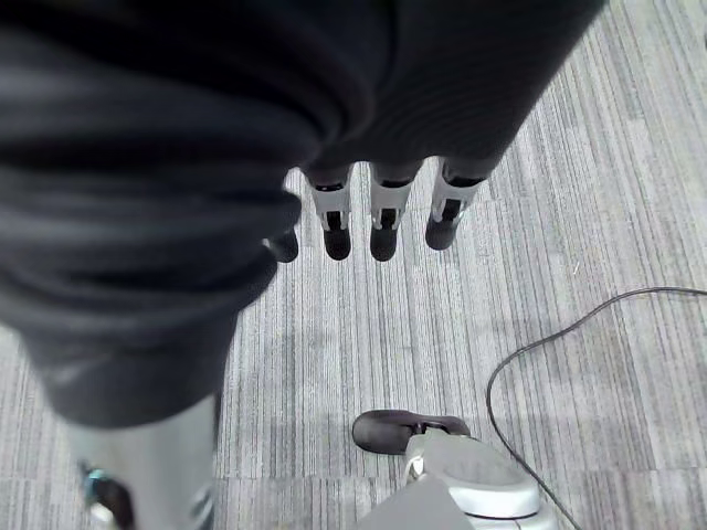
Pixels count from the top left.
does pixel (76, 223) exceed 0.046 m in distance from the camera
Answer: Yes.
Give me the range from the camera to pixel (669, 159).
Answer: 0.647 m.
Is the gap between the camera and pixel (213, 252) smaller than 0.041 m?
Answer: No.
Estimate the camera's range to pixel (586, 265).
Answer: 0.618 m.
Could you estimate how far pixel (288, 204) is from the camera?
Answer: 0.081 m.
